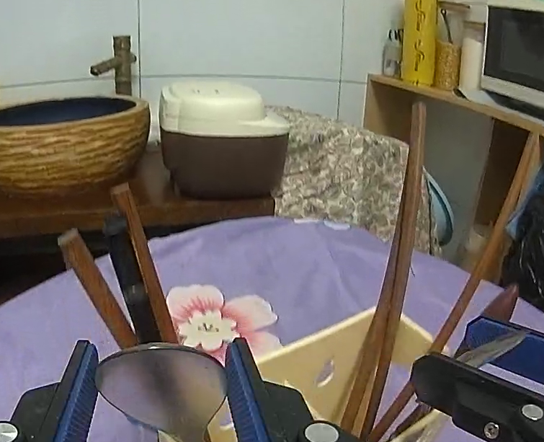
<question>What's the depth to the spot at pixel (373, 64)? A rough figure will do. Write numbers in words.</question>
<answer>One thousand three hundred thirteen millimetres</answer>
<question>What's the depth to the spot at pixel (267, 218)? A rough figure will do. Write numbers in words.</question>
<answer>Six hundred forty-eight millimetres</answer>
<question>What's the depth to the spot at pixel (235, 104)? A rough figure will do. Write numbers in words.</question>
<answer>Seven hundred eight millimetres</answer>
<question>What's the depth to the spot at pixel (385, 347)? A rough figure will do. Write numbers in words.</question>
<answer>Two hundred twenty-three millimetres</answer>
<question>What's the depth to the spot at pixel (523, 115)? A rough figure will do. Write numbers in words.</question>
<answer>Eight hundred seventy-eight millimetres</answer>
